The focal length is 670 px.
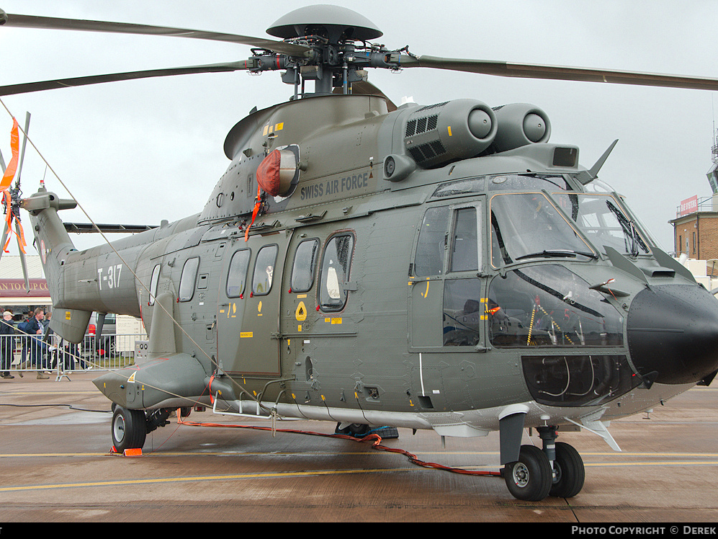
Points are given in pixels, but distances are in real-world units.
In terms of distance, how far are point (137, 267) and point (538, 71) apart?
7.13 metres

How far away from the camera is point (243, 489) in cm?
674

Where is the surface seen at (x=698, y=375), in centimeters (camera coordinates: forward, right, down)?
(513, 258, 81)

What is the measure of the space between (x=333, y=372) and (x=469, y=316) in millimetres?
1766

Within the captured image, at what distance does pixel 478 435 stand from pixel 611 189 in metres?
2.60

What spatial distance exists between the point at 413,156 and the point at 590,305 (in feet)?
8.18

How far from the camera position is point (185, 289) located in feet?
30.7

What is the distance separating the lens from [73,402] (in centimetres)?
1475

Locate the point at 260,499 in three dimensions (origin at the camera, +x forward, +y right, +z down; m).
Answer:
(6.30, -0.93, 2.17)

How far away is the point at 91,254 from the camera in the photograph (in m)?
12.5

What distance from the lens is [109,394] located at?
886 centimetres

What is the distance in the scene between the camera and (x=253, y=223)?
847 centimetres

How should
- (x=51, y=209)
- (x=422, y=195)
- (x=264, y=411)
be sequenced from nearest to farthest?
(x=422, y=195) < (x=264, y=411) < (x=51, y=209)

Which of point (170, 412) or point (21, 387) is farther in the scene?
point (21, 387)

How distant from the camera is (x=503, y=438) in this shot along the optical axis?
5.75 metres

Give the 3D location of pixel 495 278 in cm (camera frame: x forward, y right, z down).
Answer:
(563, 115, 8)

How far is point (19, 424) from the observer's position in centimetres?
1161

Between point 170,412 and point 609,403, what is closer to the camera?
point 609,403

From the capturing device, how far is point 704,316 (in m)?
5.04

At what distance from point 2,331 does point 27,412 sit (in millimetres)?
11073

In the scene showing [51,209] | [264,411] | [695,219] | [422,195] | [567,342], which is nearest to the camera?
[567,342]

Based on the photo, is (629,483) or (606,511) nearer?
(606,511)

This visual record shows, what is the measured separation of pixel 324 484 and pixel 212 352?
8.32ft
